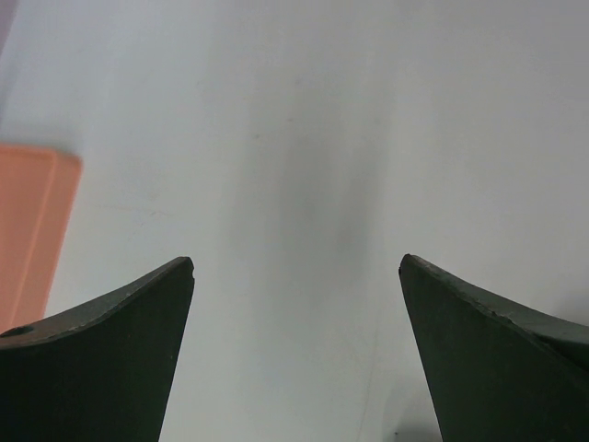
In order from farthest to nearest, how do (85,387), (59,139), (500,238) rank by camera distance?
(59,139), (500,238), (85,387)

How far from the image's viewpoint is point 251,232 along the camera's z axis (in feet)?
1.395

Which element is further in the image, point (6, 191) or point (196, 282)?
point (6, 191)

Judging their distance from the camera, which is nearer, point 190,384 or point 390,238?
point 390,238

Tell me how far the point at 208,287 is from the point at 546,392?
1.300 ft

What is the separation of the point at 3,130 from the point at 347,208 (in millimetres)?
551

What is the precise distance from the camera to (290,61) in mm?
451

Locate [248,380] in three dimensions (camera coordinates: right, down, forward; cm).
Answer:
(-5.5, 17.5, 39.8)

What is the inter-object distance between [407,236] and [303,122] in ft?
0.592

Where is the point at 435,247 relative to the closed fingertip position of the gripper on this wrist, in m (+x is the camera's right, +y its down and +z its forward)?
(0.143, 0.008, 0.223)

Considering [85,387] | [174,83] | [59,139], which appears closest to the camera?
[85,387]

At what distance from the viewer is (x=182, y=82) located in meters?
0.485

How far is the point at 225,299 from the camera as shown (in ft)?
1.377

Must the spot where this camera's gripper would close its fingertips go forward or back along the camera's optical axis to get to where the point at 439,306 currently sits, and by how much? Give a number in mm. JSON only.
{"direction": "back", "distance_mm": 41}

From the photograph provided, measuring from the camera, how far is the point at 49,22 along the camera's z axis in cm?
56.6

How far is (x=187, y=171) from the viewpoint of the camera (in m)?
0.461

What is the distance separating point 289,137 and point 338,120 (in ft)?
0.201

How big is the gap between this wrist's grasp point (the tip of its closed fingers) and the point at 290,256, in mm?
261

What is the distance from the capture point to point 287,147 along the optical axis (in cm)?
43.2

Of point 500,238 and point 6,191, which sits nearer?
point 500,238

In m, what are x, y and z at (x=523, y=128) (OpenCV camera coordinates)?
(0.235, -0.099, 0.372)

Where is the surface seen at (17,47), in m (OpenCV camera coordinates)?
(-0.452, -0.284, 0.574)

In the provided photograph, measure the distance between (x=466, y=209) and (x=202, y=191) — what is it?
305 mm

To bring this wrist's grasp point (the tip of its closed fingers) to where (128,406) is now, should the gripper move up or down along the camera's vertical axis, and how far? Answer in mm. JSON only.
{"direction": "down", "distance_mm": 31}

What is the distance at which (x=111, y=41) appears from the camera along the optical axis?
528 mm

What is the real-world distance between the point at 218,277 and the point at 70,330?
1.167ft

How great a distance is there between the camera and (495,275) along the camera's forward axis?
35.5 centimetres
